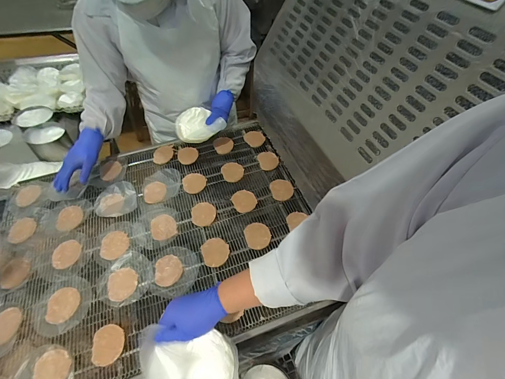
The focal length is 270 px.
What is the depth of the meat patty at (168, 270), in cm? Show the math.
Endpoints: (168, 254), (168, 287)
True span ≈ 7.5 cm
Span in the image = 287 - 254 = 33 px
Distance = focal length × true span / span in the image = 270 × 7.5 / 33 = 61.4 cm
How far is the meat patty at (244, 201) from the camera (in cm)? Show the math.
Endpoints: (233, 206), (255, 196)
True span ≈ 6.6 cm
Span in the image = √((255 - 233)² + (206 - 196)²) = 24 px
Distance = focal length × true span / span in the image = 270 × 6.6 / 24 = 74.2 cm
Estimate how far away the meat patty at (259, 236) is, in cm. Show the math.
Endpoints: (257, 222), (257, 250)
True span ≈ 6.9 cm
Span in the image = 250 - 222 = 28 px
Distance = focal length × true span / span in the image = 270 × 6.9 / 28 = 66.5 cm
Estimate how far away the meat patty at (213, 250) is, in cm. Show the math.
Endpoints: (214, 237), (214, 267)
True span ≈ 7.2 cm
Span in the image = 267 - 237 = 30 px
Distance = focal length × true span / span in the image = 270 × 7.2 / 30 = 64.8 cm
